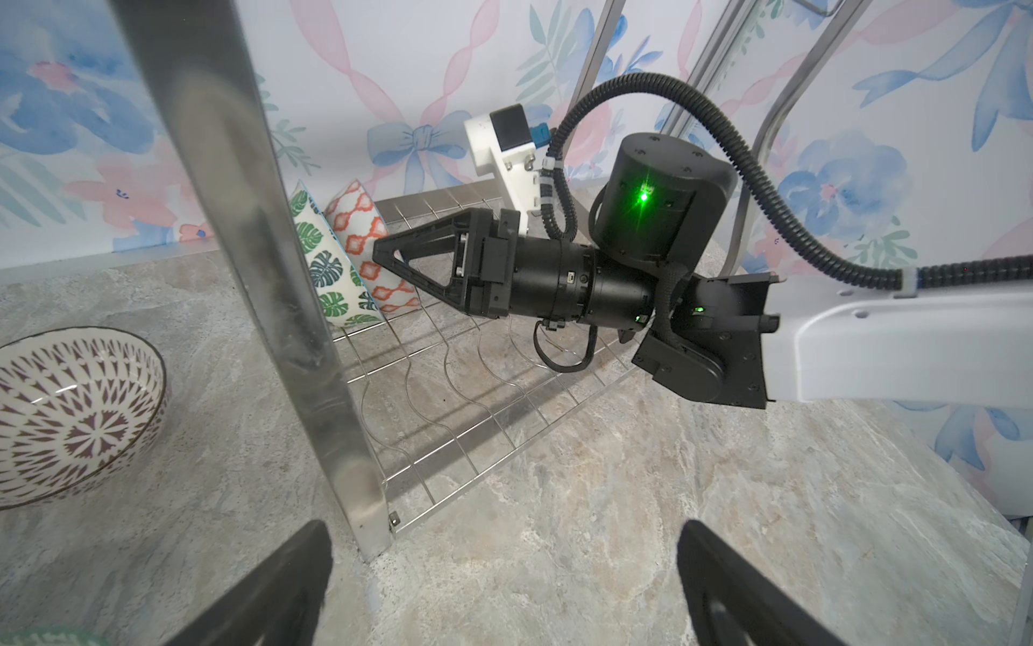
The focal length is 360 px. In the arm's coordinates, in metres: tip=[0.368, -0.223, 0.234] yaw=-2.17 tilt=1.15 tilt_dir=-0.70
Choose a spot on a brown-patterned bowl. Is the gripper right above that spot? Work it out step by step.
Brown-patterned bowl: pixel (84, 393)
Where the gripper would land: (437, 607)
Offset right in the image ~ -0.272 m
Offset up in the image ~ 0.117 m
Image right, in the arm's axes = (cos(yaw), sin(yaw)) = (cos(-2.17), sin(-2.17)) = (-0.564, -0.826)
Image up, in the arm's axes = (-sin(yaw), cos(yaw)) = (0.826, -0.564)
Move = offset right * image right + offset up * image up = -0.272 * (-0.564, -0.826) + 0.117 * (0.826, -0.564) = (0.250, 0.159) m
Target = tip + move = (0.368, -0.223) + (0.250, 0.159) = (0.618, -0.064) m
Distance to move = sqrt(0.250**2 + 0.159**2) = 0.296 m
Lined up (within 0.02 m)? 0.296 >= 0.02, so no
